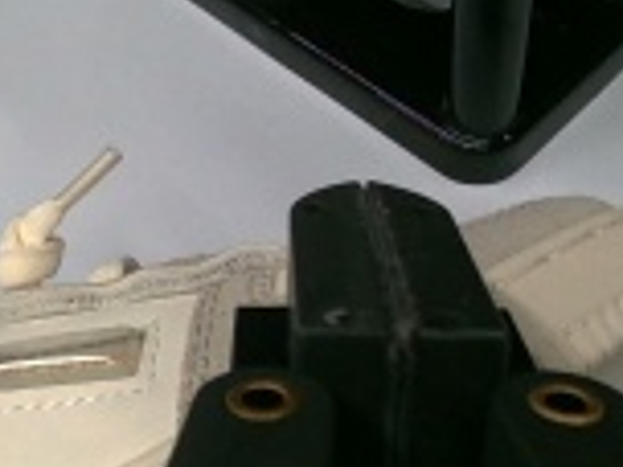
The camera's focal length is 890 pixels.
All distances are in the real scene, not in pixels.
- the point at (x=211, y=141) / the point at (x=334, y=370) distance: 156 mm
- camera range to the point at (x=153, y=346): 110 mm
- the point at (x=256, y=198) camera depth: 215 mm
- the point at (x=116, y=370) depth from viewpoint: 107 mm
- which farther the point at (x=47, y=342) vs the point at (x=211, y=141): the point at (x=211, y=141)
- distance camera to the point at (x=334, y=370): 77 mm
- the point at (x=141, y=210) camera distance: 217 mm
